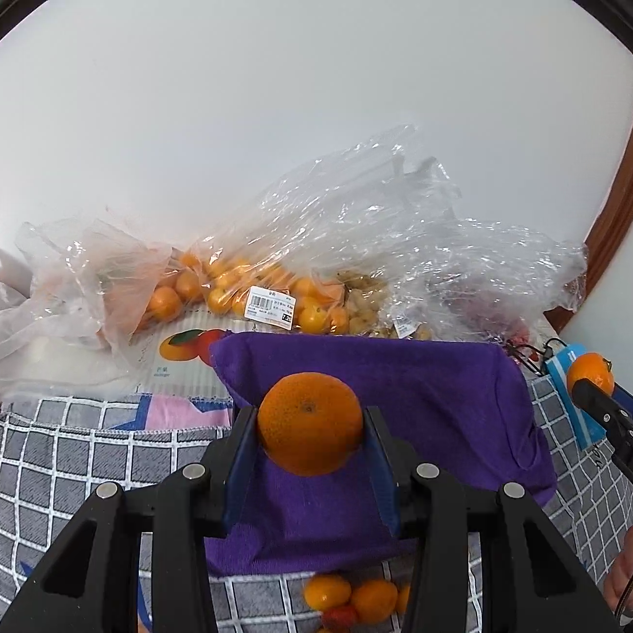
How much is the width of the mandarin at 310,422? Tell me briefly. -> Best guess: 38 millimeters.
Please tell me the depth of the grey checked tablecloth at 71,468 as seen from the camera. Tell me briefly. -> The camera is 188 millimeters from the grey checked tablecloth at 71,468.
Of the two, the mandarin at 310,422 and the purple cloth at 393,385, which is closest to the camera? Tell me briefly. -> Pretty sure it's the mandarin.
